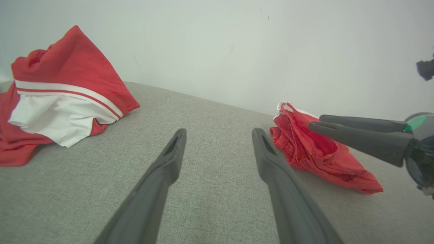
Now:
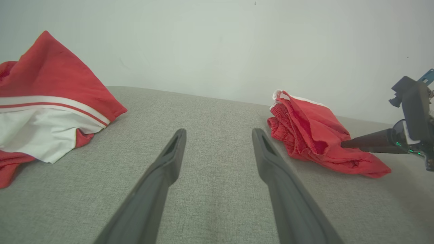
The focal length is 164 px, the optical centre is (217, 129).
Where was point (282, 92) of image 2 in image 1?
[286, 104]
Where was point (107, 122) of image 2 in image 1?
[121, 115]
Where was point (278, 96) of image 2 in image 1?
[282, 107]
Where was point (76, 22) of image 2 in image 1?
[96, 17]
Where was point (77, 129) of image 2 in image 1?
[94, 119]
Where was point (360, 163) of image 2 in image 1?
[355, 178]
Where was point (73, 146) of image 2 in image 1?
[88, 134]
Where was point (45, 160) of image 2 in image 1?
[62, 144]
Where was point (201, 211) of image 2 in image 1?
[203, 206]
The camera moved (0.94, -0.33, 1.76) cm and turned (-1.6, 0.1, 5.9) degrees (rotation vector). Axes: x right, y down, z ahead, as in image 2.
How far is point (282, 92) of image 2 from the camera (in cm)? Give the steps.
In image 1: (286, 104)
Lens distortion: small
Corrected for the turn = (286, 104) rotated by (1.6, -0.1, -5.9) degrees = (283, 92)
Shift in x = 283 - 282 = 1 px, too small to triangulate
Depth ≈ 29.7 cm
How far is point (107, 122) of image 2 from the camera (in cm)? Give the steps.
In image 1: (121, 115)
Lens distortion: small
Corrected for the turn = (121, 115) rotated by (1.6, -0.1, -5.9) degrees = (119, 120)
Shift in x = 119 - 107 = 12 px
Pixels from centre = 119 - 217 = -98 px
Depth = (focal length * move right - pixels from centre * move ahead) / shift = (164 * 0.94 - (-98) * 1.76) / 12 = (154.16 - (-172.48)) / 12 = 326.64 / 12 = 27.2 cm
